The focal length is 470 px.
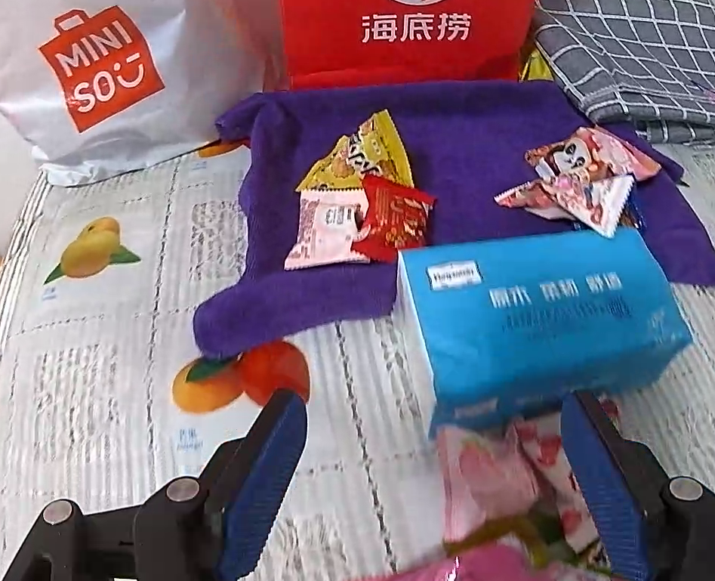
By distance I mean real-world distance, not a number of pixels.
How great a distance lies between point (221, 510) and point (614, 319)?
0.212 meters

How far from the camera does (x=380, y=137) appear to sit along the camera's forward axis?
31.1 cm

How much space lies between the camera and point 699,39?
41.9 centimetres

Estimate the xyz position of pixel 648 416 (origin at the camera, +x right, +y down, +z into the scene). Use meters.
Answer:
(0.177, 0.081, 0.238)

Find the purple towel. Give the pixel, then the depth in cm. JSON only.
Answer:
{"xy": [473, 129], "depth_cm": 39.8}

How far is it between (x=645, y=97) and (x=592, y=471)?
411 mm

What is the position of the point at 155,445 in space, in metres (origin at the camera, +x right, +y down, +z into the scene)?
(-0.121, 0.090, 0.244)

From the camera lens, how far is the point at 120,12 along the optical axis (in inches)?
10.30

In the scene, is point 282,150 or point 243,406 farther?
point 282,150

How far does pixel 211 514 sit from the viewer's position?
7.3 cm

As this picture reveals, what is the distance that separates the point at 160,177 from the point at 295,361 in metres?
0.226

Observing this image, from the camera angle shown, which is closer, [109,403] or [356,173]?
[109,403]

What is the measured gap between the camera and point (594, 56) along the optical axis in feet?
1.204

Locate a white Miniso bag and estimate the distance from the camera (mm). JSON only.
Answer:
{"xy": [80, 1], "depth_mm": 242}

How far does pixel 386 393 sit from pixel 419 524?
0.255 ft

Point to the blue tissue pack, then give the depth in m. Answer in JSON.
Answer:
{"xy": [540, 319], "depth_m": 0.217}

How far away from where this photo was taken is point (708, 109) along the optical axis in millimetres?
359

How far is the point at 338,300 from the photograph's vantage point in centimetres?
27.8

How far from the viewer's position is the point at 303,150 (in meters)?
0.383

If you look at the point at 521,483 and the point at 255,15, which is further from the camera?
the point at 255,15

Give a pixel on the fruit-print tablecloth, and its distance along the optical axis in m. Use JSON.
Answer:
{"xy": [86, 356], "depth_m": 0.278}

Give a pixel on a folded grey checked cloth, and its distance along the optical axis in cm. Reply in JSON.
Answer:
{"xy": [645, 54], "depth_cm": 40.1}

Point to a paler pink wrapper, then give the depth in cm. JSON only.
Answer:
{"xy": [494, 470], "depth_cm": 19.9}
